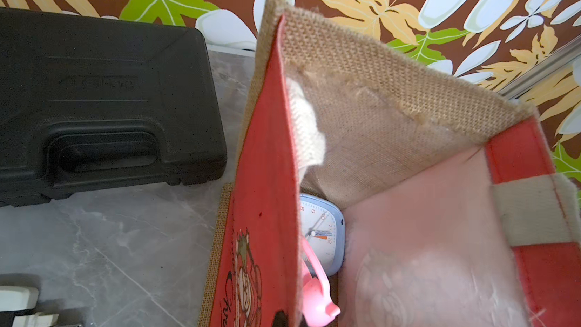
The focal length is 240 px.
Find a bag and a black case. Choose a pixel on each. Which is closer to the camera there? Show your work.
Bag: pixel (472, 320), depth ~ 16.2 cm
Black case: pixel (84, 100), depth ~ 23.4 cm
Compare the depths: 16.2 < 23.4
Closer: bag
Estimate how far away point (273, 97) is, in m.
0.098
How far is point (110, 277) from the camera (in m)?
0.248
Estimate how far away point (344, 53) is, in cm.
11.6
